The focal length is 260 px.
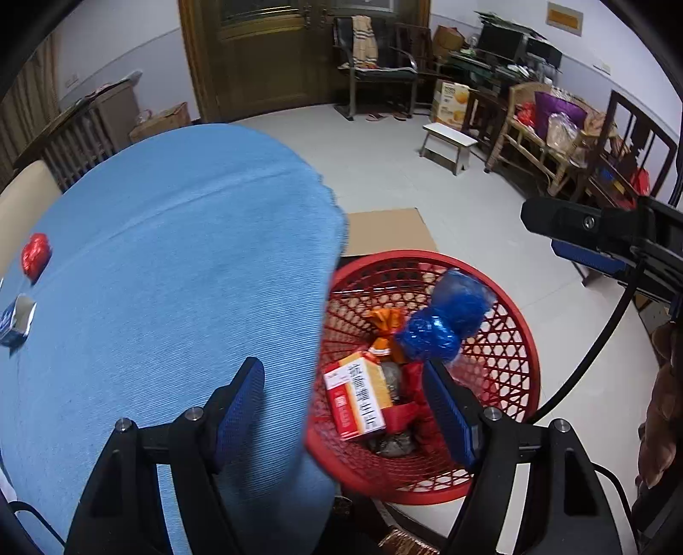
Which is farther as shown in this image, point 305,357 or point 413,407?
point 413,407

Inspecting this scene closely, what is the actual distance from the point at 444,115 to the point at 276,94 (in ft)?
4.92

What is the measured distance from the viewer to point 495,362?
0.25 meters

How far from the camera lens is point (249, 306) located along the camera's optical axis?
177 millimetres

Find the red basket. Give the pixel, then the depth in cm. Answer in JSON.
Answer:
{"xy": [504, 307], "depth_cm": 23.6}

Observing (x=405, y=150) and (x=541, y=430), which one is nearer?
(x=541, y=430)

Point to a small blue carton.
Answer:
(18, 319)

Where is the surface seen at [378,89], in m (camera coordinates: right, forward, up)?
(0.373, 1.960, 1.973)

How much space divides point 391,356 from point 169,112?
2.34 metres

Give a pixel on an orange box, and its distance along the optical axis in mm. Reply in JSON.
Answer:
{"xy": [356, 395], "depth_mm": 237}

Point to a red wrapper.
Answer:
(36,255)

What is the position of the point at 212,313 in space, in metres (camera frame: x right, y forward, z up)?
(-0.093, 0.175, -0.014)

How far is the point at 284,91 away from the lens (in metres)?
1.86

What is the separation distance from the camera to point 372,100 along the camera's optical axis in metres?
2.05

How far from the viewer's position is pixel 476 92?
1.20 metres

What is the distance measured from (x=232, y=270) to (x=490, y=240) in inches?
46.47

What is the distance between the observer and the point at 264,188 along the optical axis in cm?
25.5

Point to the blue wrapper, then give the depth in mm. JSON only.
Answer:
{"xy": [444, 319], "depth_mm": 252}

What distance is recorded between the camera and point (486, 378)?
0.837ft

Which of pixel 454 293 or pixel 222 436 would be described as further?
pixel 454 293

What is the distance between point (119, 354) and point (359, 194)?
1.22 m

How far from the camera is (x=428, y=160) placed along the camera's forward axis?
4.651 feet
